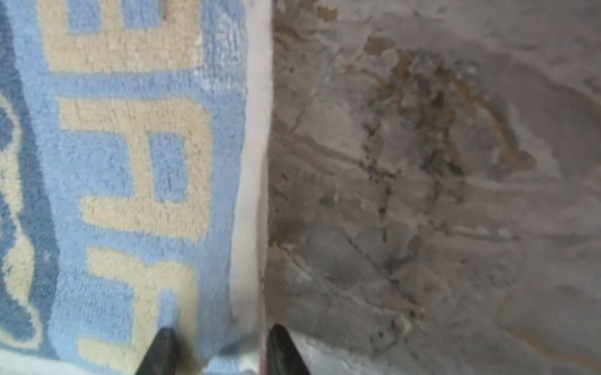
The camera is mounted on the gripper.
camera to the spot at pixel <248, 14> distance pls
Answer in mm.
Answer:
72
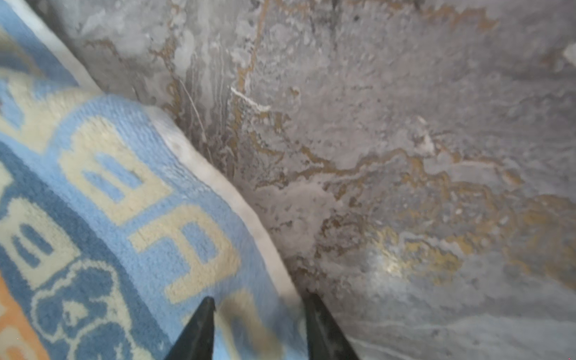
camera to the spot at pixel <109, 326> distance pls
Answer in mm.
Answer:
98
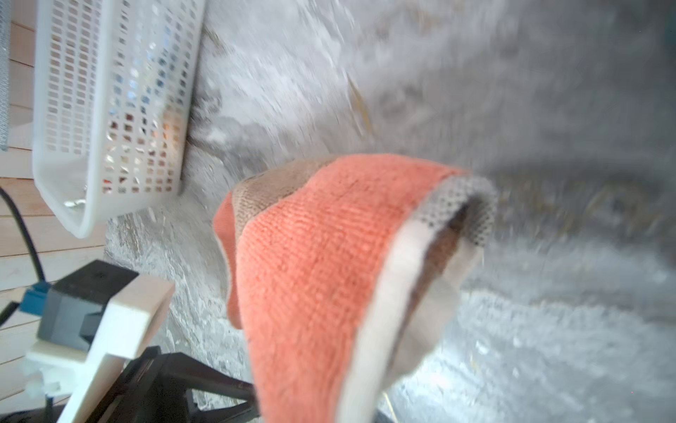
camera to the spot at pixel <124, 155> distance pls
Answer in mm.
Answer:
249
